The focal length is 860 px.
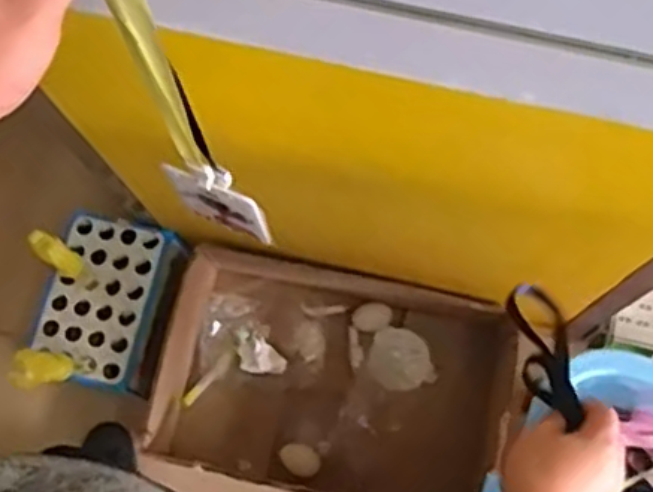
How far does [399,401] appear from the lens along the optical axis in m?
1.363

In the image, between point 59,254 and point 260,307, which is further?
point 260,307

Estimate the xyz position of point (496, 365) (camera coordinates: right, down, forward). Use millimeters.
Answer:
(267, 187, 1341)

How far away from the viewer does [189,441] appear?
1.385m

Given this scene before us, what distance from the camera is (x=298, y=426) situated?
1.361 metres

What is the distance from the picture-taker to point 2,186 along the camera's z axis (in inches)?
56.16

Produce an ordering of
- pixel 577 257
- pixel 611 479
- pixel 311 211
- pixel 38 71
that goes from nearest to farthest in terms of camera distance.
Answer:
pixel 38 71, pixel 611 479, pixel 577 257, pixel 311 211

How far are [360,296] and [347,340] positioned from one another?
3.31 inches

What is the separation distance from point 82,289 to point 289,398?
14.25 inches

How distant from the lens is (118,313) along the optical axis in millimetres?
1332

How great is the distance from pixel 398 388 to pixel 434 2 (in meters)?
0.925

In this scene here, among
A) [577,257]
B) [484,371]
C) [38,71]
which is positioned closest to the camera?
[38,71]

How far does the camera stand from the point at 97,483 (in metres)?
0.426

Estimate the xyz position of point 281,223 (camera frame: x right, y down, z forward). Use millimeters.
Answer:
(-58, -29, 1125)

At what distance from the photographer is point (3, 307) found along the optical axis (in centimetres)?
143.1

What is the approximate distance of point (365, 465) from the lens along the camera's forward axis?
1356 mm

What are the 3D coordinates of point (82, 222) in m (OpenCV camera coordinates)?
(-0.382, -0.038, 1.363)

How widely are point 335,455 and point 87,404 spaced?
411 millimetres

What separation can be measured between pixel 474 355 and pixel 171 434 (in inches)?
19.70

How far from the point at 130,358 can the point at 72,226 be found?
0.230m

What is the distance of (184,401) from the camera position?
1.392 metres

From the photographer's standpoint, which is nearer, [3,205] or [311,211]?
[311,211]

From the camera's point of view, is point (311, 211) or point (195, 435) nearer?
point (311, 211)
